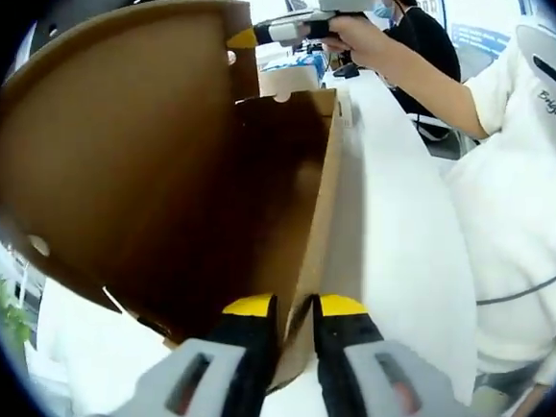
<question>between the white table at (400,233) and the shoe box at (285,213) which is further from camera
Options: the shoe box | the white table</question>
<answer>the shoe box</answer>
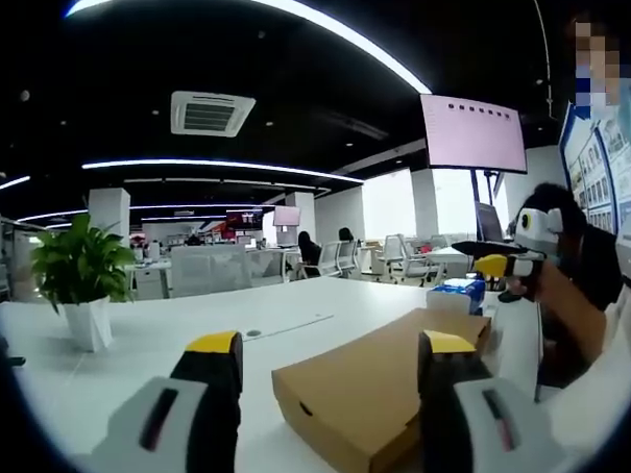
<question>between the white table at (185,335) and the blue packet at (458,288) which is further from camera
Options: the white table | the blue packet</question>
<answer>the white table</answer>
